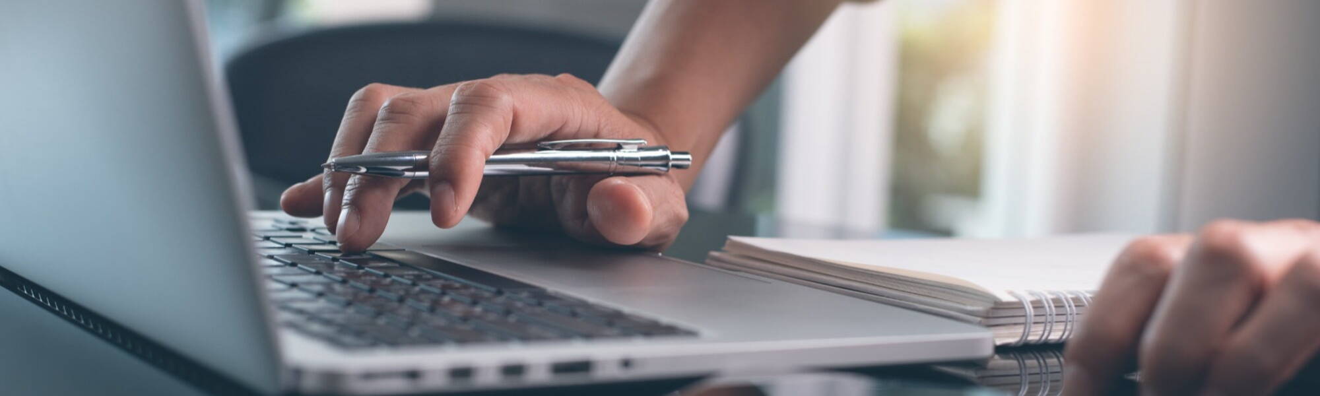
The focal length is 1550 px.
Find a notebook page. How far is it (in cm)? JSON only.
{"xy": [970, 261], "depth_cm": 66.9}
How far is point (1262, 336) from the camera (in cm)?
45.7
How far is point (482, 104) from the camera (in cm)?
68.8
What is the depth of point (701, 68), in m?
0.967
